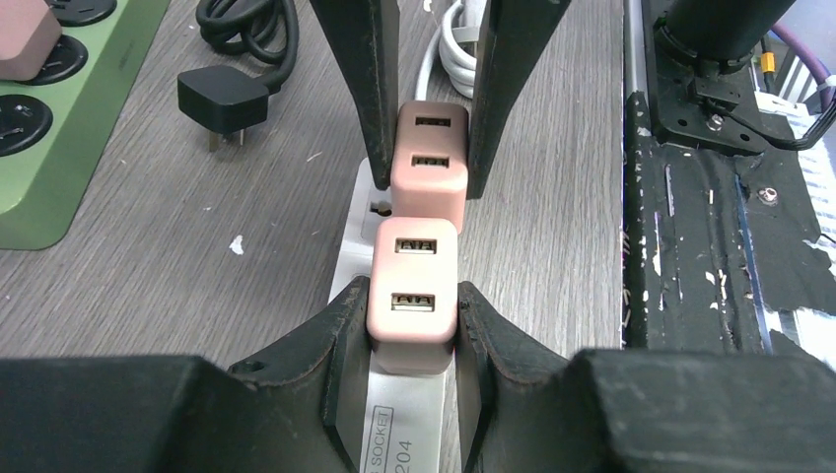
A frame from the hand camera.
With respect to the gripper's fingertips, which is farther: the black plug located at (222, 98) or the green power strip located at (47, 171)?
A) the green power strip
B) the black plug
A
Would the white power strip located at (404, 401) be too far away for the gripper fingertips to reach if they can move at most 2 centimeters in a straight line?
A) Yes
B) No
A
